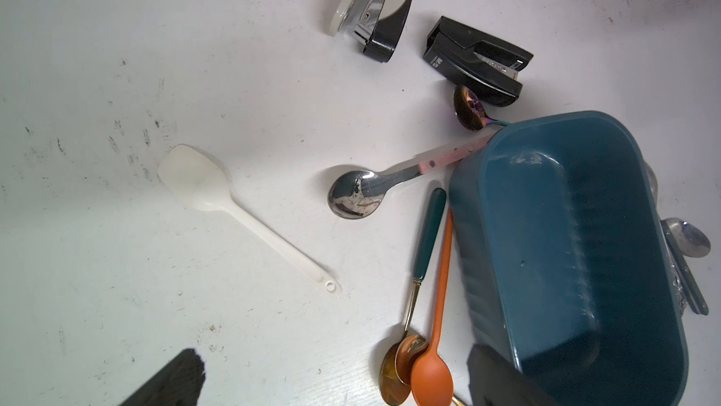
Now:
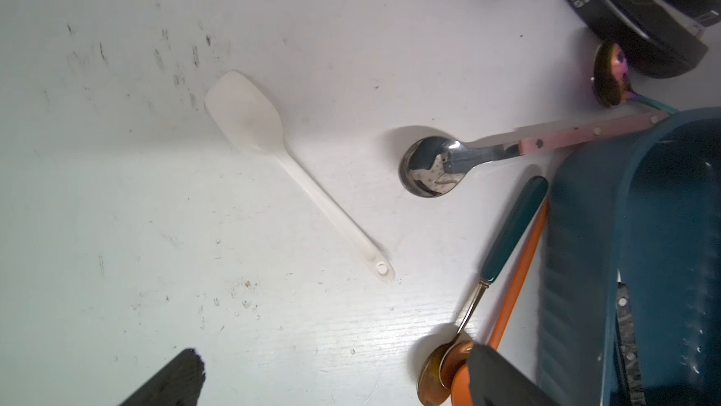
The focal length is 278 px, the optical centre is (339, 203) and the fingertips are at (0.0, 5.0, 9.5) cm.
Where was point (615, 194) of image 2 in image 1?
[481, 189]
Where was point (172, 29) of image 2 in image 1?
[124, 119]
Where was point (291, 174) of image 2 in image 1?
[241, 221]
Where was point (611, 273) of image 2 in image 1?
[494, 249]
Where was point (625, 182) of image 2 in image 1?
[484, 180]
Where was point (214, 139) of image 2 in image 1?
[168, 202]
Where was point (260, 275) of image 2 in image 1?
[223, 317]
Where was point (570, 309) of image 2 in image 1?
[482, 286]
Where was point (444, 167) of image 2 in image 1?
[363, 192]
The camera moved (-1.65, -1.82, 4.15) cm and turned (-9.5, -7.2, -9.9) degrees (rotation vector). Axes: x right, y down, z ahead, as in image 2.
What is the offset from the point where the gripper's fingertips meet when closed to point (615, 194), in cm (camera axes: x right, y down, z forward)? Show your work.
In image 1: (481, 189)
Lens distortion: small
With the camera's turn undone = (481, 189) rotated by (9.5, 7.2, 9.9) degrees = (535, 170)
Disparity in x = 535 - 615 = -80 px
Pixels from centre = 535 - 339 = 196 px
Depth = (focal length * move right - pixels from centre * move ahead) / disparity = (278 * (-1.65) - 196 * 4.15) / (-80) = (-458.7 - 813.4) / (-80) = -1272.1 / (-80) = 15.9 cm
Right of the camera = (x - centre x) * depth / focal length = (615 - 339) * 15.9 / 278 = 15.8 cm
Down from the camera = (y - centre y) * depth / focal length = (194 - 203) * 15.9 / 278 = -0.5 cm
From the fingertips = (right, down, depth) - fingertips = (15.8, -0.5, 15.9) - (0.0, 5.0, 9.5) = (15.8, -5.5, 6.4) cm
If I closed now, would that point be between the fingertips? no
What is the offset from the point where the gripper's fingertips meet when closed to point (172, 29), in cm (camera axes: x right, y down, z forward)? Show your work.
In image 1: (124, 119)
Lens distortion: small, but non-square pixels can throw off triangulation
Depth ≈ 19.3 cm
Right of the camera ≈ -11.6 cm
Down from the camera ≈ -11.3 cm
From the fingertips = (right, down, depth) - fingertips = (-11.6, -11.3, 19.3) - (0.0, 5.0, 9.5) = (-11.6, -16.3, 9.8) cm
If I closed now, would that point be between the fingertips? no
